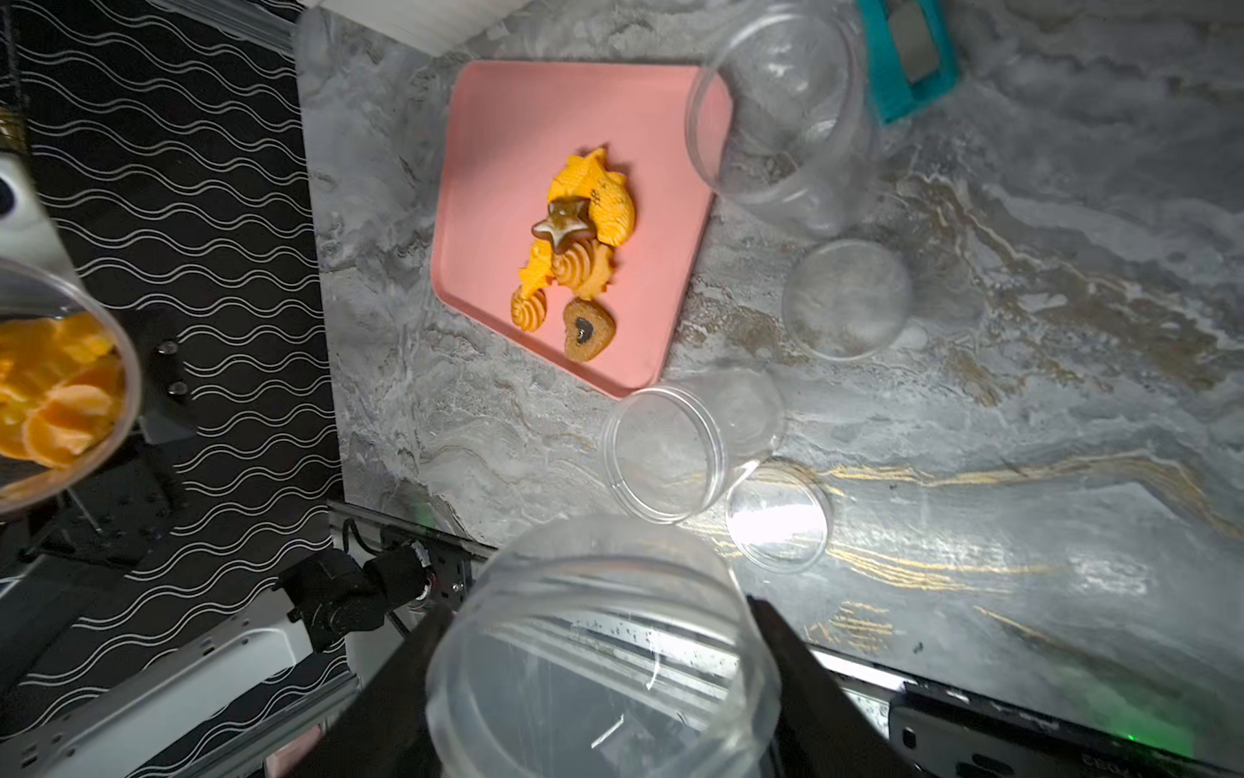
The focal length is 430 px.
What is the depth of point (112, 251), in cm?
57.0
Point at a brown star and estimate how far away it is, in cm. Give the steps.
Location: (567, 225)
Opposite edges: (535, 236), (586, 213)
Size in the image = sqrt((586 - 535)**2 + (236 - 213)**2) = 56 px
True size ~ 4.3 cm
Depth = focal length * true size / size in the image = 430 * 4.3 / 56 = 33.0 cm
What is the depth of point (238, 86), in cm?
68.6
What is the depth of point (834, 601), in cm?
27.3
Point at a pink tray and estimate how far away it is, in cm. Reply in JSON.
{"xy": [516, 131], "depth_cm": 39.8}
